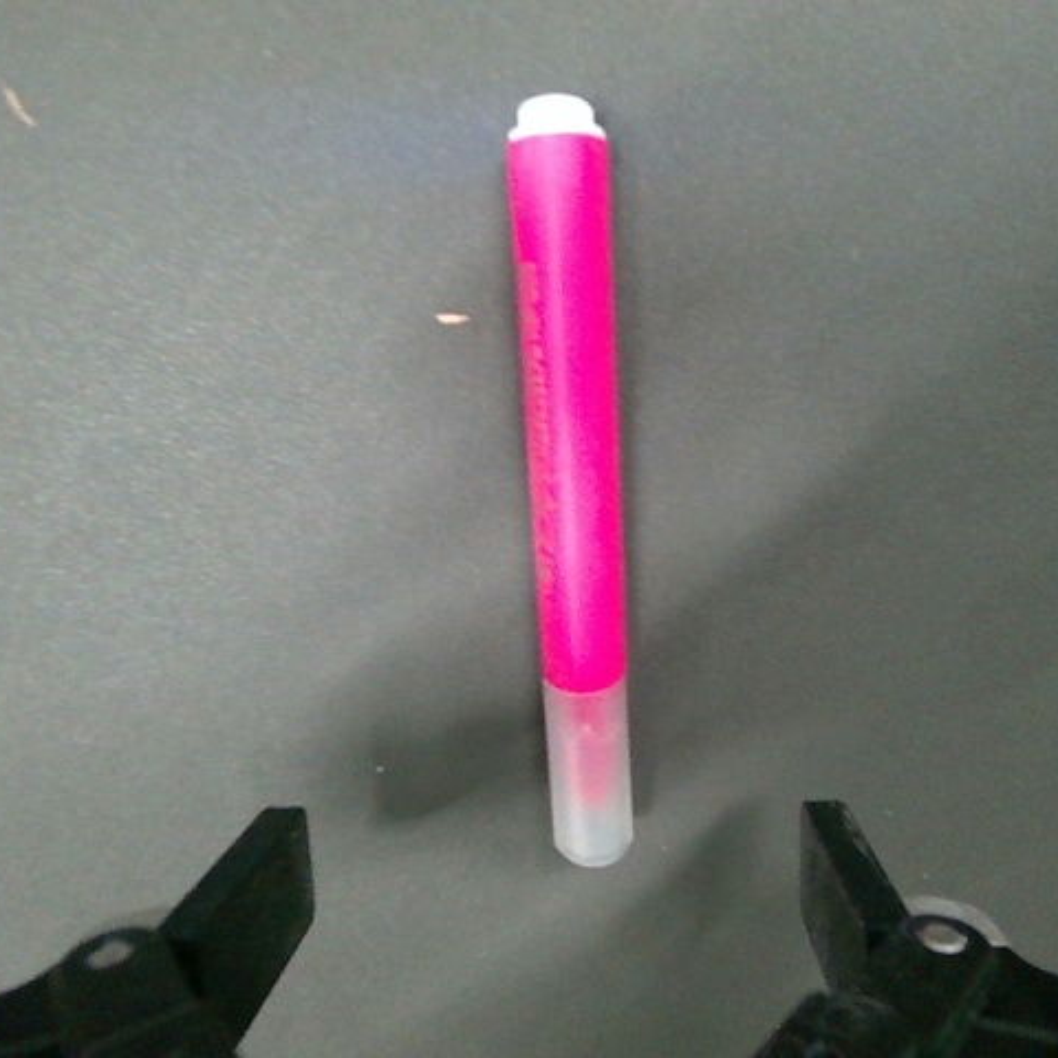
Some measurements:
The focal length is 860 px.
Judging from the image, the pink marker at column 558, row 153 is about 14 cm long.
